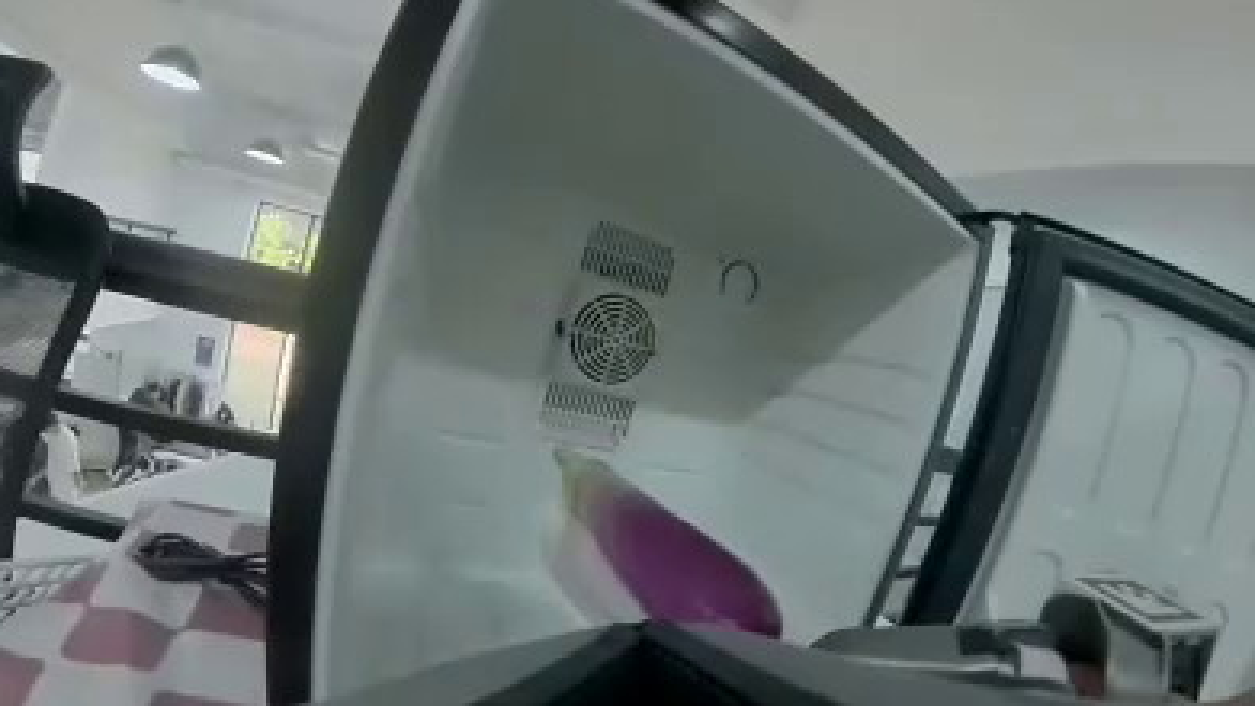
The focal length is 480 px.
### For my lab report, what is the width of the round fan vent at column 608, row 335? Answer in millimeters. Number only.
79

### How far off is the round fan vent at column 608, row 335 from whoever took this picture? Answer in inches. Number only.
17.3

